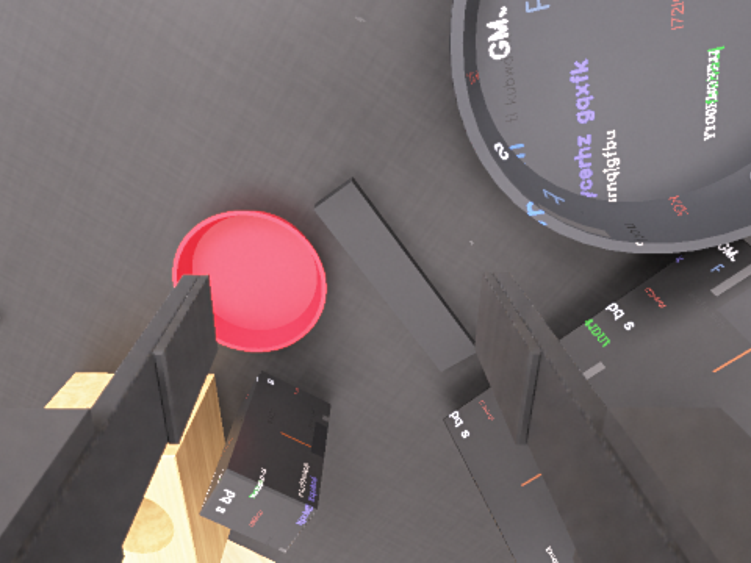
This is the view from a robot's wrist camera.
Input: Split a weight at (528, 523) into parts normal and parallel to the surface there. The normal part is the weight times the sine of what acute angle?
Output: 33 deg
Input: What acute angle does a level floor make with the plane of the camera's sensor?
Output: 25 deg
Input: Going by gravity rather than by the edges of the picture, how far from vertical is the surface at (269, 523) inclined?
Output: 90 deg
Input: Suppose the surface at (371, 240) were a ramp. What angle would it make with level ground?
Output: 0 deg
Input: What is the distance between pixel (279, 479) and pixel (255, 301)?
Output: 6.7 centimetres
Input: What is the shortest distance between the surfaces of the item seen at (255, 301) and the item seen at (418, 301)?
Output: 0.8 centimetres
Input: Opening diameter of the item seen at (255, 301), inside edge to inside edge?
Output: 5.4 centimetres
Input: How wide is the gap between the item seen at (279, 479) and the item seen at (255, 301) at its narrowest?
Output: 1.7 centimetres
